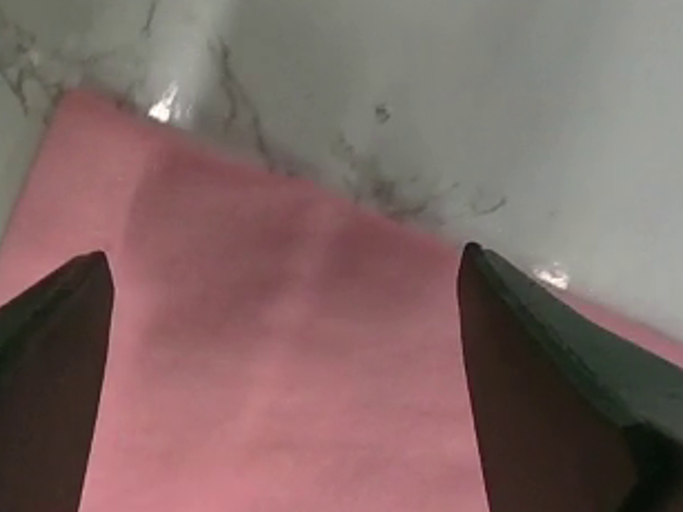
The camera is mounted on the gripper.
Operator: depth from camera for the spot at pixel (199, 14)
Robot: Depth: 0.154m.
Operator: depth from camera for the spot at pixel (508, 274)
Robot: Depth: 0.132m.
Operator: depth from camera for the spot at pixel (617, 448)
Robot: Depth: 0.081m.
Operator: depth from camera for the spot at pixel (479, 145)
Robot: Depth: 0.159m.
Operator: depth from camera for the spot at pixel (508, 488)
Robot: Depth: 0.122m.
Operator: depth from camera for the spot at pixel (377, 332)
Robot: Depth: 0.170m.
